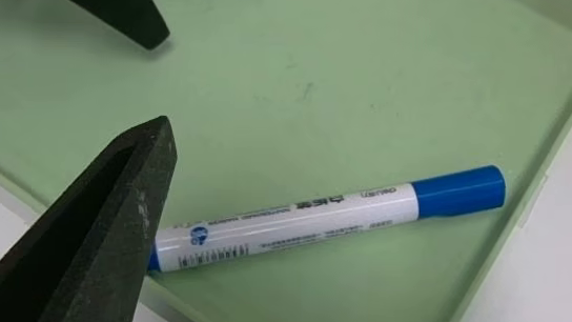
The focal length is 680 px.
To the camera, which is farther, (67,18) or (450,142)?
(67,18)

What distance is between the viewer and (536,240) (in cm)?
27.4

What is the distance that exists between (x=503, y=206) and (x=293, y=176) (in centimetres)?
8.9

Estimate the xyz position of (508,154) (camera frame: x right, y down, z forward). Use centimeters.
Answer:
(9.9, -0.3, 29.4)

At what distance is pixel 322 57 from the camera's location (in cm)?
32.0

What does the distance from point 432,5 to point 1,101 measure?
20.3 cm

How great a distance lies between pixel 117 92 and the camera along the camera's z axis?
308 mm

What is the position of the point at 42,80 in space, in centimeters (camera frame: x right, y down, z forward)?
(-10.4, -3.5, 31.1)

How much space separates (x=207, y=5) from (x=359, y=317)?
168mm

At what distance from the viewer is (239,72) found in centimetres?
31.5

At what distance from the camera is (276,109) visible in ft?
1.00

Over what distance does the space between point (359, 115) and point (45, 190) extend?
13.2 centimetres

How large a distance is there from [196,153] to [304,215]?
60mm

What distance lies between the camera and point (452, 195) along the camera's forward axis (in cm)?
26.6

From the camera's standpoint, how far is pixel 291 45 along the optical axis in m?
0.32

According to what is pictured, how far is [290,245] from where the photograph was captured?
26.3 cm

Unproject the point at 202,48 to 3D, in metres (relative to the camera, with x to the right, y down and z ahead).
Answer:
(-0.037, -0.051, 0.321)

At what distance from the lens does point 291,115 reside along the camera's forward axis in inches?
11.92

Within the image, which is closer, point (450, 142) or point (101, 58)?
point (450, 142)

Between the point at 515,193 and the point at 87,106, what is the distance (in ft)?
0.61
